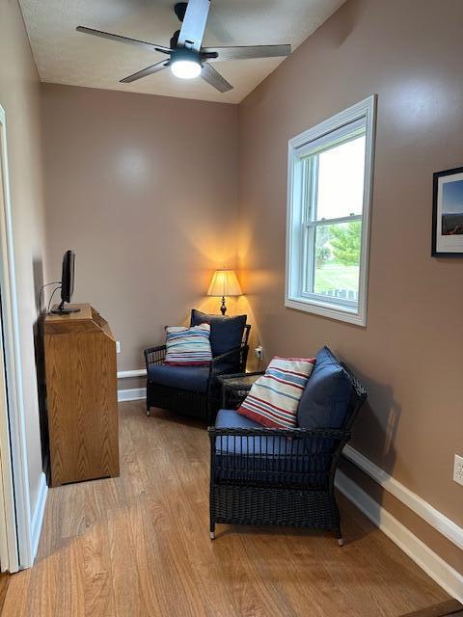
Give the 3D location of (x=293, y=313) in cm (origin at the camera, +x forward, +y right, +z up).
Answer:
(323, 47, -4)

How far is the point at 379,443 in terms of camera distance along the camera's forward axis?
2.31 metres

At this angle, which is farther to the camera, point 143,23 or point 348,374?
point 143,23

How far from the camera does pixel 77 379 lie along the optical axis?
8.65ft

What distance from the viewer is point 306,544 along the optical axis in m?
2.14

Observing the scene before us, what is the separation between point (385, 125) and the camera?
2.19 meters

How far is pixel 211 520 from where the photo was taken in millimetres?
2146

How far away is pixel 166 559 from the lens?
2.03 meters

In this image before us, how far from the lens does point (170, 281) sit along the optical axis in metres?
4.20

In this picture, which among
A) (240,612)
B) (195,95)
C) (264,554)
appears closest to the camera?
(240,612)

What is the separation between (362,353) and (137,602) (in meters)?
1.63

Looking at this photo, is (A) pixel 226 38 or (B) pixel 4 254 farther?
(A) pixel 226 38

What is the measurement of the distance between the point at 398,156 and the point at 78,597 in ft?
8.16

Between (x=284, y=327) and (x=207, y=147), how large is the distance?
78.6 inches

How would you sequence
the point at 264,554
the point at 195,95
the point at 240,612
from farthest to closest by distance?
the point at 195,95 > the point at 264,554 > the point at 240,612

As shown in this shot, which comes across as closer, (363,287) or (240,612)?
(240,612)

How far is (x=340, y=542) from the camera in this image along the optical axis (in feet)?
6.97

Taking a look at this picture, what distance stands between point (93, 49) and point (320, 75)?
1629mm

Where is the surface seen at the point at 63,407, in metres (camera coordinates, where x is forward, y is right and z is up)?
(2.62, -1.04, -0.61)

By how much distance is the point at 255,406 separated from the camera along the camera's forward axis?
8.13ft

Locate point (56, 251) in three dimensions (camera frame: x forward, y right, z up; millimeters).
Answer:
(3814, -1568, 514)

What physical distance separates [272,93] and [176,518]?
315 cm

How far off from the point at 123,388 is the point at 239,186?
2300 millimetres
